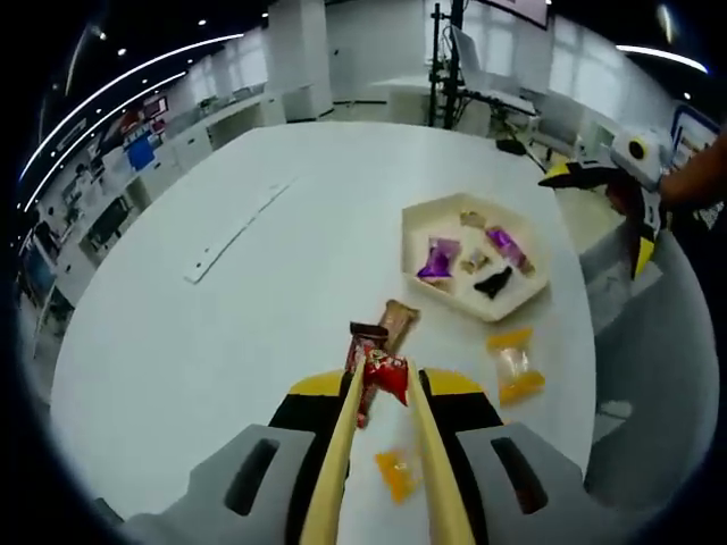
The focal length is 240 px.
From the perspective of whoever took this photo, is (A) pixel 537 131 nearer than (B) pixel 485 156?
No

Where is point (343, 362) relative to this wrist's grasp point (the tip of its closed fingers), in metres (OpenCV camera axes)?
(-0.035, 0.044, 0.103)

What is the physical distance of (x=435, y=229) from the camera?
0.342 metres

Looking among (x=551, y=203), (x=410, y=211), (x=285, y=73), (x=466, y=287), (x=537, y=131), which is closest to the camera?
(x=466, y=287)

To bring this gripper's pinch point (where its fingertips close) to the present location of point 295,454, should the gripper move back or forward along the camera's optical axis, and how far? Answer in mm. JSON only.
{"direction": "back", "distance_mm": 77}

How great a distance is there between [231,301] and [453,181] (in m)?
0.445

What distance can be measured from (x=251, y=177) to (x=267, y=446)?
61.7cm

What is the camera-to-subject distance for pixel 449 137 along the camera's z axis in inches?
24.39

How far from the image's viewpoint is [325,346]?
239 millimetres

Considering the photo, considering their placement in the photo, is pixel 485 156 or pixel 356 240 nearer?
pixel 356 240

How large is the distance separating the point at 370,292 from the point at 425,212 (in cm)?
14.8

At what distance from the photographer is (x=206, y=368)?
0.706ft

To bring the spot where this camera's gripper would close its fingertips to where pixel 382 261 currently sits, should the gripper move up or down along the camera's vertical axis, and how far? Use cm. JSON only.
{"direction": "up", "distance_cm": 6.0}

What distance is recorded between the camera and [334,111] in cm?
369.6

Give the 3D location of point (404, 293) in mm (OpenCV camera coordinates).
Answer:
(28, 28, 280)

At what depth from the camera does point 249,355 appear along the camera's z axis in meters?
0.230

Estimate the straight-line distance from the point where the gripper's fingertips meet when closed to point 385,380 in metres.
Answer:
0.014

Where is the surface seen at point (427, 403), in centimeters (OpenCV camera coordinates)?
(1.7, 4.8, 7.5)

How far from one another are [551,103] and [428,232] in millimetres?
2747

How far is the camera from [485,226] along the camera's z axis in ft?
1.132

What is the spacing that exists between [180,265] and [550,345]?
0.587 m

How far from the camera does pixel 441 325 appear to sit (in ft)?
0.823

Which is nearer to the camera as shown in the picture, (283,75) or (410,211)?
(410,211)

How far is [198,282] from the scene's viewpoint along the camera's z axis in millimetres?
301

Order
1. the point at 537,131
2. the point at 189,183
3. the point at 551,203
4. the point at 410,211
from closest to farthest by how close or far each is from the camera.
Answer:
the point at 410,211 < the point at 551,203 < the point at 189,183 < the point at 537,131

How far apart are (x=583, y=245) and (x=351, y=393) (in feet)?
6.653

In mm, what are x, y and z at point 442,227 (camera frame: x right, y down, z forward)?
(91, -62, 344)
